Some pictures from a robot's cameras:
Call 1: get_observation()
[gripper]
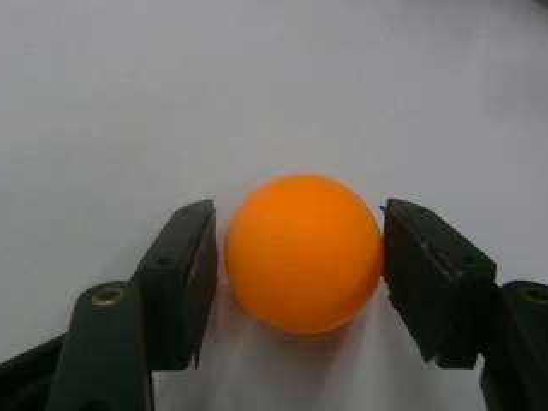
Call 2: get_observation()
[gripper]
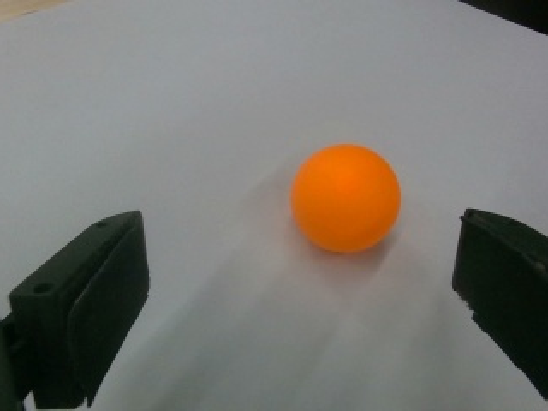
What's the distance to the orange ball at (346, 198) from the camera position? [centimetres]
The range from the camera to the orange ball at (346, 198) is 12.1 cm.
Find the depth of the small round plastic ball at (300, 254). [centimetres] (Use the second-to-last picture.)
From where the picture was taken, the small round plastic ball at (300, 254) is about 7.5 cm away.
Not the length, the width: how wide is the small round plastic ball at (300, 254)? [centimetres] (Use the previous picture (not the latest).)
The physical width of the small round plastic ball at (300, 254) comes out to 3.6 cm.
